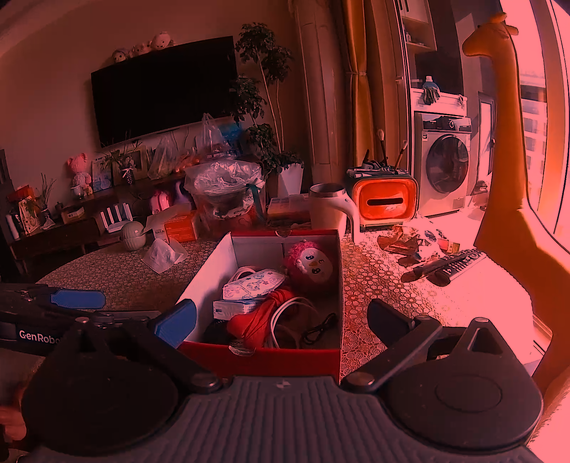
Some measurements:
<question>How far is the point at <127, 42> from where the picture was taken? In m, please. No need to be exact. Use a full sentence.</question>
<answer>The image puts the point at <127, 42> at a depth of 1.4m.</answer>
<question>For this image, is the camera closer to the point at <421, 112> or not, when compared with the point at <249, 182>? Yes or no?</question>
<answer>no</answer>
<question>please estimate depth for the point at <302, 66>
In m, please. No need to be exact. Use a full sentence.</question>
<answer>The point at <302, 66> has a depth from the camera of 1.7m.</answer>
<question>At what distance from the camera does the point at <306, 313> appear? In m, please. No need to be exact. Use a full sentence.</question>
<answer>The point at <306, 313> has a depth from the camera of 0.4m.</answer>
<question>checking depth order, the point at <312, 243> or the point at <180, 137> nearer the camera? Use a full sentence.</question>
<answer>Looking at the point at <312, 243> and the point at <180, 137>, what sits nearer the lens is the point at <312, 243>.</answer>
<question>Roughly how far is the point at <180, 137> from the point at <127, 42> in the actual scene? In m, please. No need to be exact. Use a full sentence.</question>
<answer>distance from the point at <180, 137> to the point at <127, 42> is roughly 1.0m</answer>
